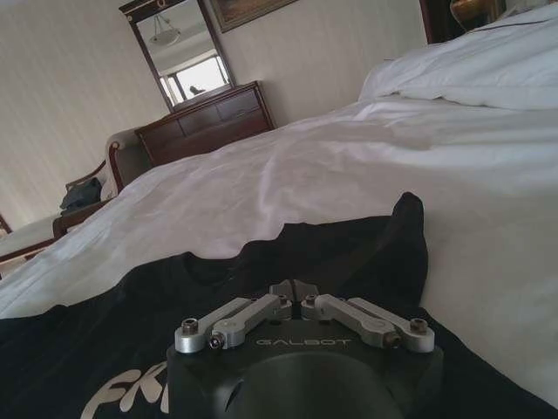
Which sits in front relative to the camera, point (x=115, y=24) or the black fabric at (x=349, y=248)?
the black fabric at (x=349, y=248)
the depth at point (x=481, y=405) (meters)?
0.16 m
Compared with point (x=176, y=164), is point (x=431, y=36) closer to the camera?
no
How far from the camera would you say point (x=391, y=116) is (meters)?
0.84 m
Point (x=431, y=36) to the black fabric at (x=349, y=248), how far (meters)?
3.33 m
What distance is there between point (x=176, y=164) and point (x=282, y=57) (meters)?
2.17 m
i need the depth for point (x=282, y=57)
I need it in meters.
3.19 m
